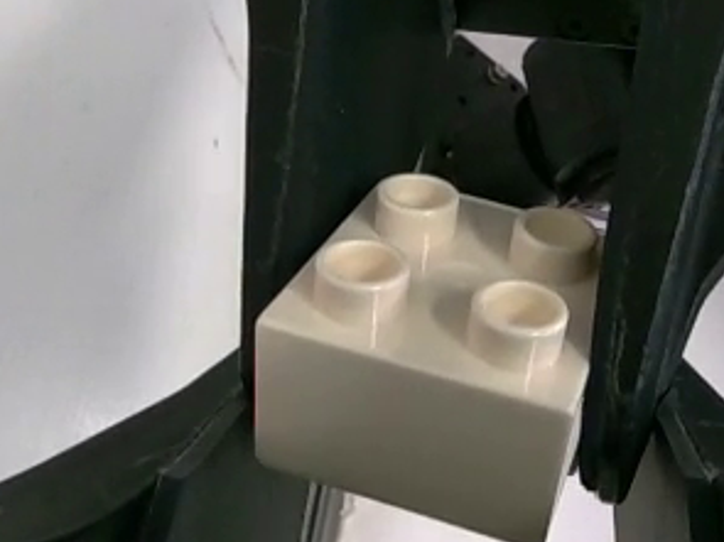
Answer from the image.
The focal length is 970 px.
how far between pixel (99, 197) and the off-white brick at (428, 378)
I get 33.9 cm.

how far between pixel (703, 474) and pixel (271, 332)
I get 4.2 cm.

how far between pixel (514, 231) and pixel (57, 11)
I get 36.6 cm.

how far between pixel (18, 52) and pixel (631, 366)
I get 36.8 cm.

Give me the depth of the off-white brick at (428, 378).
9.0 cm, roughly.

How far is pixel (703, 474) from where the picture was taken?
8.3 cm from the camera.

